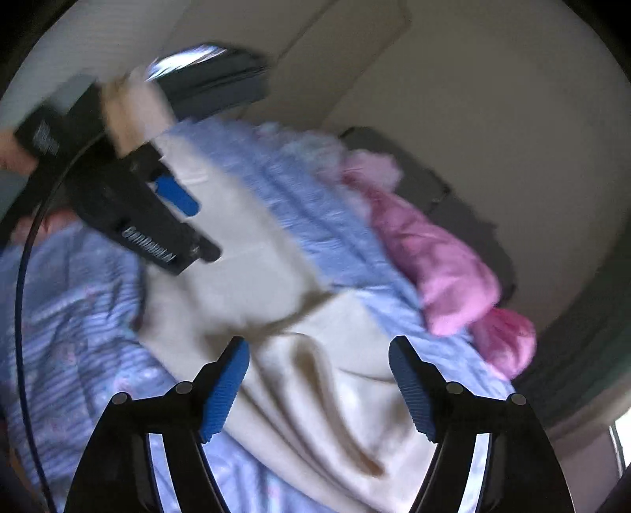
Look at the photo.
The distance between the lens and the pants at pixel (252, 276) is 0.299 meters.
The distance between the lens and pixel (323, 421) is 0.201 meters.
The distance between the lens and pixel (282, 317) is 0.284 meters.
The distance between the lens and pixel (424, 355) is 0.439 meters.
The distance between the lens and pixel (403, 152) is 1.725 meters.
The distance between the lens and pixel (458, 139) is 1.607 meters.
